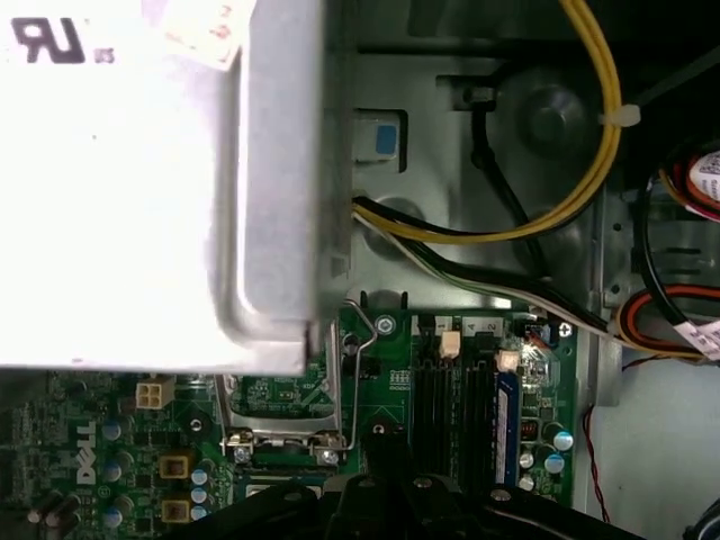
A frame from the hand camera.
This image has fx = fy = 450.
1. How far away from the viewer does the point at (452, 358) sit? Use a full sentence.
The distance between the camera and the point at (452, 358) comes out to 6.7 in.
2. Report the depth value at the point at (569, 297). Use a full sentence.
The distance between the camera and the point at (569, 297) comes out to 7.5 in.
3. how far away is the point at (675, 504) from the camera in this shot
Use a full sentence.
Relative to the camera, the point at (675, 504) sits at a depth of 7.8 in.
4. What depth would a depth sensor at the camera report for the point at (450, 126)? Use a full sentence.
By my estimate, the point at (450, 126) is 7.5 in from the camera.
